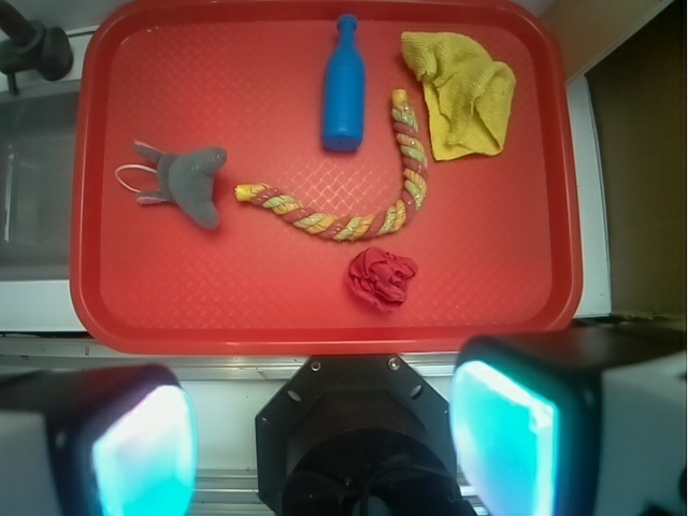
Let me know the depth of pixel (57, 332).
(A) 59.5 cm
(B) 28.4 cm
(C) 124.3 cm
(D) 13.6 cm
B
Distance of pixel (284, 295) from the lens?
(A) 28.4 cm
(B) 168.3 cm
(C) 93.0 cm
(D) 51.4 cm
A
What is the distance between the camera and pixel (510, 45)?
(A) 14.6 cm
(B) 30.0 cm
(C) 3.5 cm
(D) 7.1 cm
B
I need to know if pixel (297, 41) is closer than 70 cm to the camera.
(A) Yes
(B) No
A
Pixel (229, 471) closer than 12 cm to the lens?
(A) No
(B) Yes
A
